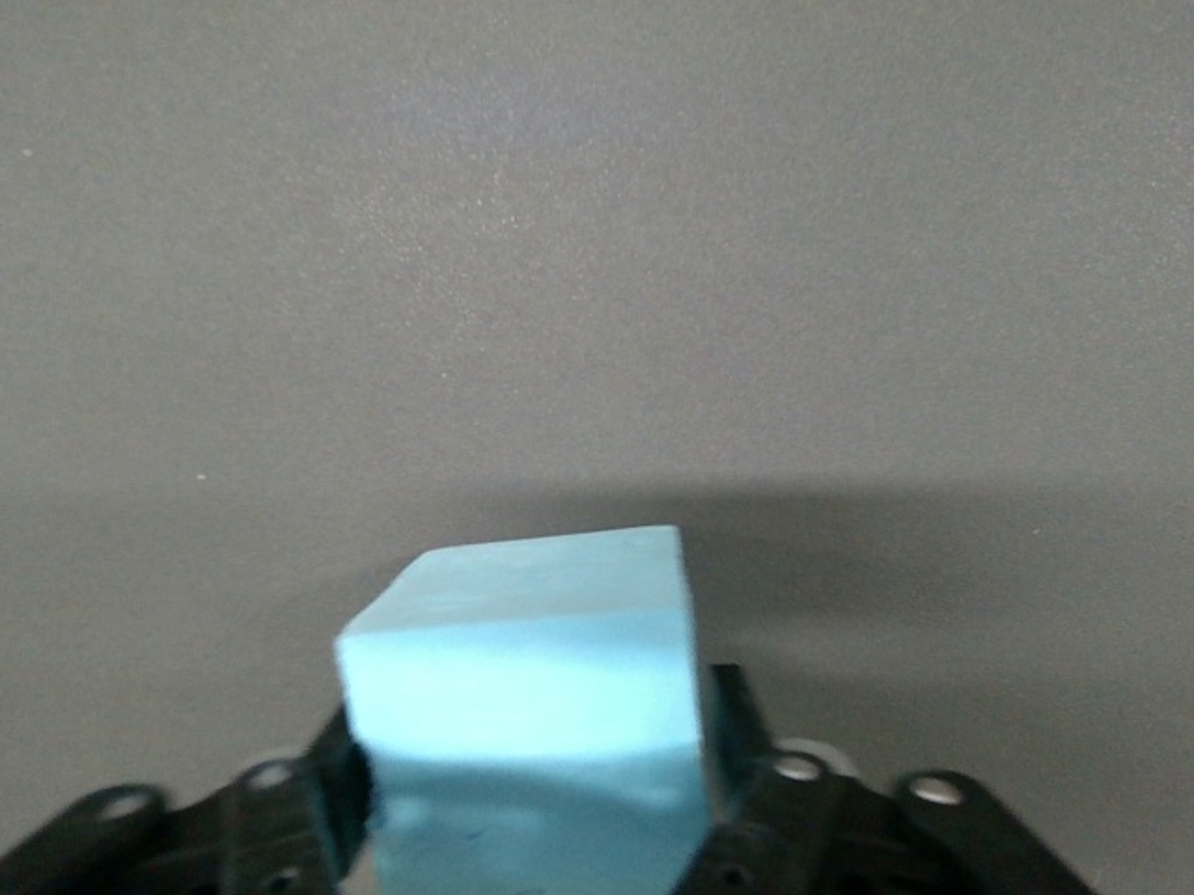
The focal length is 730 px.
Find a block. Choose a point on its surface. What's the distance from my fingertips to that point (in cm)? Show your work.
Where the fingertips would meet: pixel (557, 728), depth ≈ 16.4 cm
Block: pixel (519, 672), depth ≈ 11.6 cm
Ahead = object depth − fingertip depth = 11.6 − 16.4 = -4.8 cm
Right of the fingertips ≈ -0.3 cm
Down from the fingertips ≈ -2.8 cm
Straight-line distance = √(ahead² + right² + down²) = √((-4.8)² + (-0.3)² + (-2.8)²) = 5.6 cm
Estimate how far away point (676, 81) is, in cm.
16.4
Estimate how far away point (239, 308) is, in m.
0.174
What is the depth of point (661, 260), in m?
0.168
